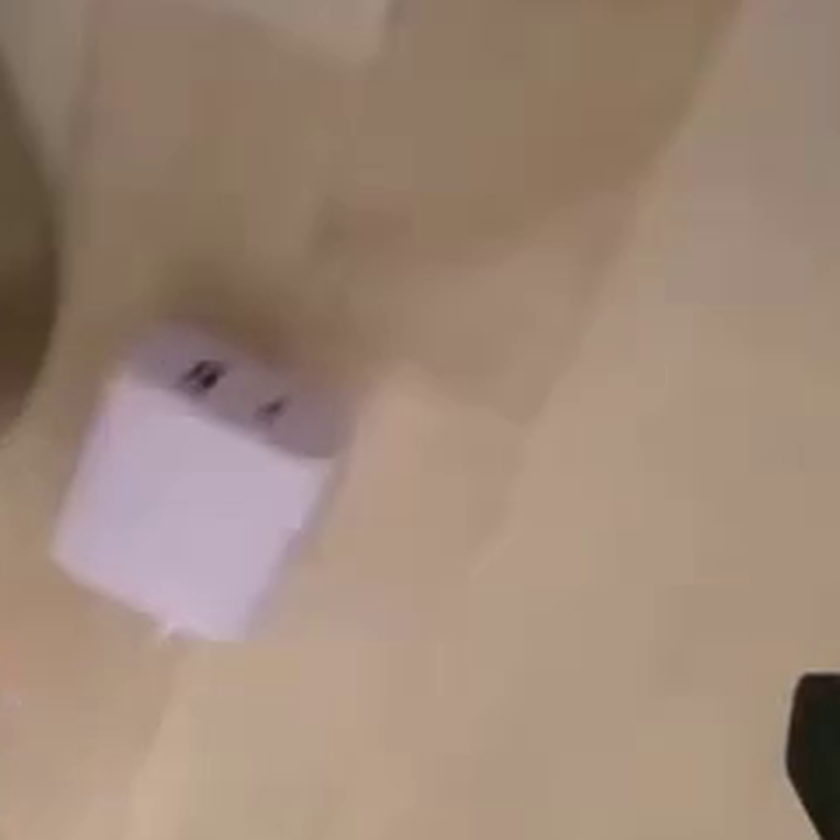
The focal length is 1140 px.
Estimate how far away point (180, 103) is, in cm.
19.1
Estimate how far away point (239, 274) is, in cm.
20.4
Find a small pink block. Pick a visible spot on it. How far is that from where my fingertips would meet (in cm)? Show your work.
Where the fingertips would meet: at (407, 734), depth ~ 10.9 cm
Small pink block: at (190, 488), depth ~ 19.6 cm
Forward = object depth - fingertip depth = 19.6 - 10.9 = 8.7 cm
Right of the fingertips ~ -2.9 cm
Down from the fingertips ~ -2.8 cm
Total distance = sqrt(forward**2 + right**2 + down**2) = sqrt(8.7**2 + (-2.9)**2 + (-2.8)**2) = 9.6 cm
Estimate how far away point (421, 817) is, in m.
0.258
